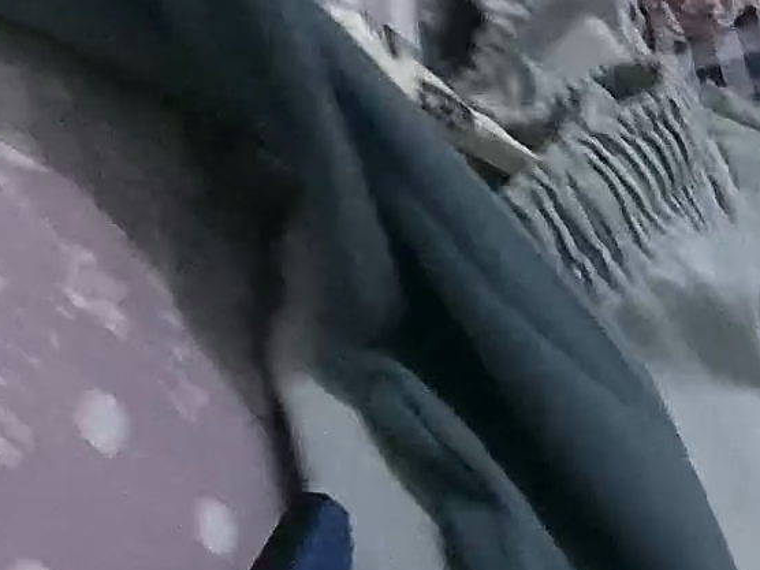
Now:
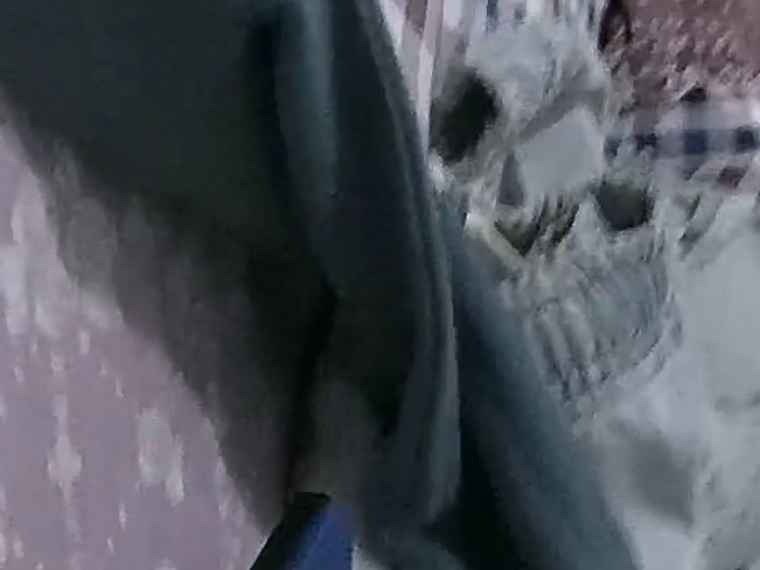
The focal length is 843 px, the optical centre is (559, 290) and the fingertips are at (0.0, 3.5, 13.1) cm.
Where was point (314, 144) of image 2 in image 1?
out of view
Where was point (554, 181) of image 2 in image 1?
[566, 79]
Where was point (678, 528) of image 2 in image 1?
[757, 394]
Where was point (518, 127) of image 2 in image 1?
[514, 32]
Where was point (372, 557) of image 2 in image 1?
[329, 381]
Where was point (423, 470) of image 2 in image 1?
[351, 279]
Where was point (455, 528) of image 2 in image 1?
[410, 345]
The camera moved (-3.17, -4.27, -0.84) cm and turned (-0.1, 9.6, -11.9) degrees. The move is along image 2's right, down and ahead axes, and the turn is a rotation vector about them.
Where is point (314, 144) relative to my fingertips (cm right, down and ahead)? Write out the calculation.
Same point in image 1: out of view, so can't triangulate
Depth by eye ≈ 10.7 cm
Right of the camera = (x - centre x) · depth / focal length = (314 - 559) · 10.7 / 843 = -3.1 cm
Down from the camera = (y - centre y) · depth / focal length = (144 - 290) · 10.7 / 843 = -1.9 cm
Offset = (right, down, depth) - fingertips = (-3.1, -1.9, 10.7) - (0.0, 3.5, 13.1) = (-3.1, -5.4, -2.4) cm
Is that point where the fingertips would close? no
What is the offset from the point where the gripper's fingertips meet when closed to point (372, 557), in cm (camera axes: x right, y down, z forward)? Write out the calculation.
Same point in image 1: (329, 381)
Lens distortion: large, but it mostly cancels out here
With the camera's turn undone = (329, 381) rotated by (0.1, -9.6, 11.9) degrees = (154, 318)
Disparity in y = 318 - 557 = -239 px
Pixels from centre = 318 - 290 = 28 px
Depth = (focal length · move down - pixels from centre · move ahead) / disparity = (843 · (-4.27) - 28 · (-0.84)) / (-239) = (-3599.61 - (-23.52)) / (-239) = -3576.09 / (-239) = 15.0 cm
Right of the camera ≈ -3.5 cm
Down from the camera ≈ 5.0 cm
Offset = (right, down, depth) - fingertips = (-3.5, 5.0, 15.0) - (0.0, 3.5, 13.1) = (-3.5, 1.5, 1.9) cm
Is that point where the fingertips would close? no
